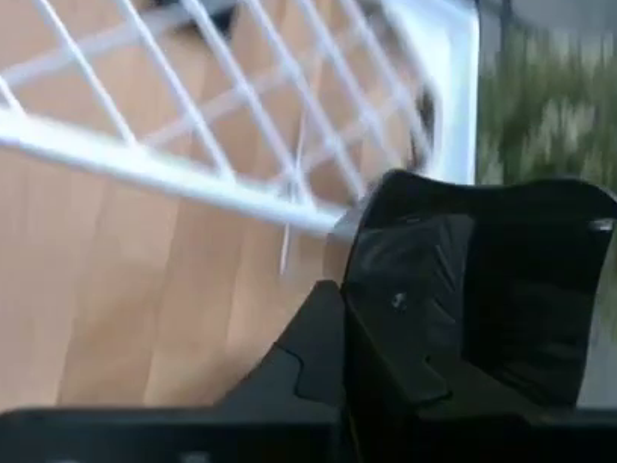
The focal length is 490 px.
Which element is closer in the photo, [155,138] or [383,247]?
[383,247]

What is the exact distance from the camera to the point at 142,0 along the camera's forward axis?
0.32m

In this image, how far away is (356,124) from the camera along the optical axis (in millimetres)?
416

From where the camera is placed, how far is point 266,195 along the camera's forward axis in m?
0.18

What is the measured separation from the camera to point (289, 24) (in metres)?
0.39

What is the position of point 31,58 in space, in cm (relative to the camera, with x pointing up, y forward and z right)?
(10.1, 27.6, -16.2)

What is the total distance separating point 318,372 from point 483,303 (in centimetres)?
7.6

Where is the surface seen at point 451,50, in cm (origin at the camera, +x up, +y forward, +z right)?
(9.4, 25.6, 7.4)

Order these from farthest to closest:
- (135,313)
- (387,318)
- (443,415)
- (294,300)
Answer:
(294,300), (135,313), (387,318), (443,415)

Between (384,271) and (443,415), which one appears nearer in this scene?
(443,415)

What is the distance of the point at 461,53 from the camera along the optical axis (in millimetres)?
257

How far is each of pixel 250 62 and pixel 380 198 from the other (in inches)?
10.77

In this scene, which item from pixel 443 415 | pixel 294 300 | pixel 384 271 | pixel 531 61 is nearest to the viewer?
pixel 443 415

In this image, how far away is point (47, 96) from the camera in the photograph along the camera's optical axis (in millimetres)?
278

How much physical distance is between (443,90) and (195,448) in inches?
9.66

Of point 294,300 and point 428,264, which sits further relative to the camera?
point 294,300

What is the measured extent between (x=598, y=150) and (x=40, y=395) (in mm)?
307

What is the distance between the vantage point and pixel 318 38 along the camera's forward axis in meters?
0.40

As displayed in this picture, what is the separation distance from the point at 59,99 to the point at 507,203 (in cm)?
26.1

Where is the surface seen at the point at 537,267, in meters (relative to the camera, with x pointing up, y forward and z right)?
(-0.009, 0.127, 0.058)

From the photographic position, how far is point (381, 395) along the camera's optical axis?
6.9 cm

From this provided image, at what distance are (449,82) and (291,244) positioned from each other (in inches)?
6.41

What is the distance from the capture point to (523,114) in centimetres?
24.6
